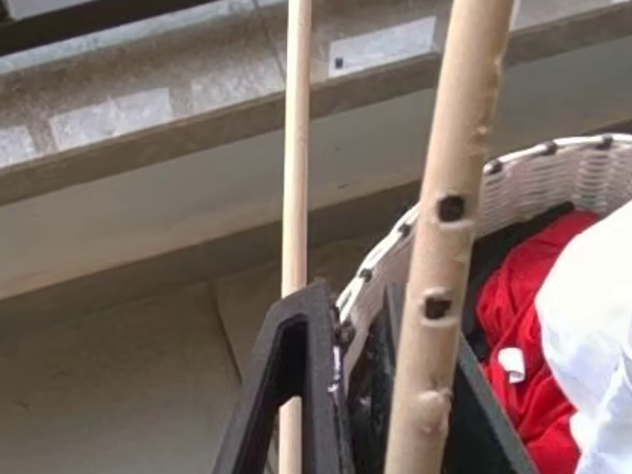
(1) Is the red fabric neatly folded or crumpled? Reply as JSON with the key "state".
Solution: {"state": "crumpled"}
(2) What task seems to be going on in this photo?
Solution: Possibly handling laundry
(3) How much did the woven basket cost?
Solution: I can't tell the basket's price from the photo.
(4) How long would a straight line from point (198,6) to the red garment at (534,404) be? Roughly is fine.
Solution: ~42 cm
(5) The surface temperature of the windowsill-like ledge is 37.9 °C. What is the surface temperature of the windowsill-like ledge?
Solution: The surface temperature of the ledge is 37.9 °C.
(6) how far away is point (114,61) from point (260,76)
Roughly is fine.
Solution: ~11 cm
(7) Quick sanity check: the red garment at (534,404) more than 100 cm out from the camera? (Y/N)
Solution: N
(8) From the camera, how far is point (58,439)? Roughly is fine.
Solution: ~92 cm
